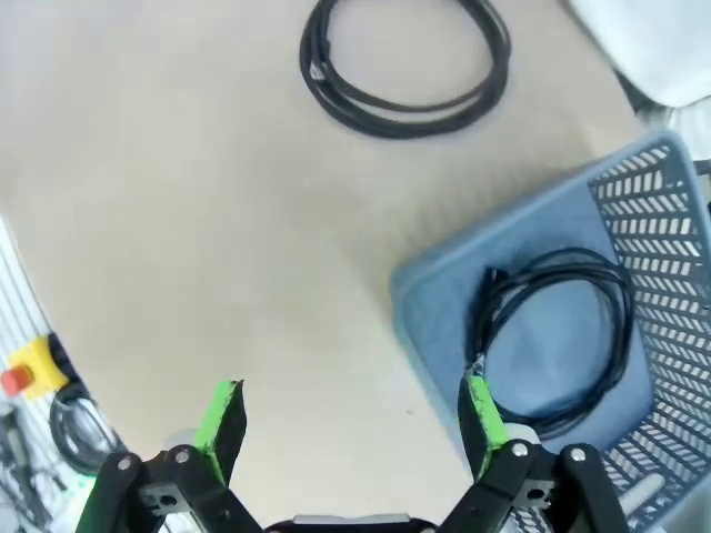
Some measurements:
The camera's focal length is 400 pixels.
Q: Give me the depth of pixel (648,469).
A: approx. 0.279 metres
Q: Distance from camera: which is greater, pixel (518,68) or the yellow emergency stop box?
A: the yellow emergency stop box
